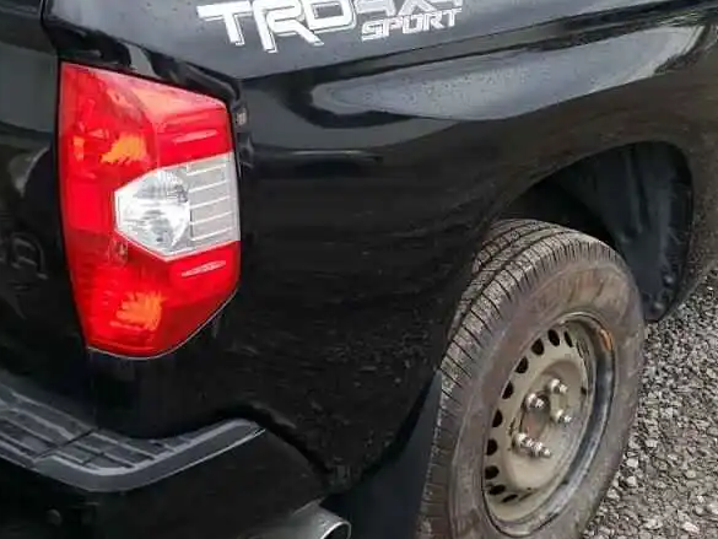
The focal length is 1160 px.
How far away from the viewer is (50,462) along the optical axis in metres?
1.83

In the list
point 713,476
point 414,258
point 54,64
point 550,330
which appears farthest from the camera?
point 713,476

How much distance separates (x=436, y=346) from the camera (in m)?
2.24

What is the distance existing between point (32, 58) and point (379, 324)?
0.76 m

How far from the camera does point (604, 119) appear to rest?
2444 millimetres

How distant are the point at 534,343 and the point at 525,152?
0.55 m

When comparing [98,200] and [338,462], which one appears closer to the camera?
[98,200]

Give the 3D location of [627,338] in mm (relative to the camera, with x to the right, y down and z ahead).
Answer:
(670, 171, 2874)

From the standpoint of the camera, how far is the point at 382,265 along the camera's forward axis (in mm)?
2043

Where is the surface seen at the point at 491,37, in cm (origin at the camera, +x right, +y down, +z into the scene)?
(25, -43, 215)

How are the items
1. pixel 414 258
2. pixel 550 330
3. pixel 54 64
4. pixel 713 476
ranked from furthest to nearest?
pixel 713 476
pixel 550 330
pixel 414 258
pixel 54 64

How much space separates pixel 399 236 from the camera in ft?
6.73

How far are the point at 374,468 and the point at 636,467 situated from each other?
1.24 metres

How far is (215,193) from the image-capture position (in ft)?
5.77

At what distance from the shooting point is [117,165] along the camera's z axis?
5.58 feet

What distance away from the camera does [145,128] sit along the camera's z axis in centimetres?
167

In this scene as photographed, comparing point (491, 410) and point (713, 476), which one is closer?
point (491, 410)

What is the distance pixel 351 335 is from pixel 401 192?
0.27 metres

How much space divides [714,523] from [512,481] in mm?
695

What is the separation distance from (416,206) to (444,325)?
290mm

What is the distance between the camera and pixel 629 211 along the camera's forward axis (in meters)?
2.99

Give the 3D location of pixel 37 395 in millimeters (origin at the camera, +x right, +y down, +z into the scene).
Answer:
(-529, 207, 1962)

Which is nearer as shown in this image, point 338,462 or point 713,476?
point 338,462
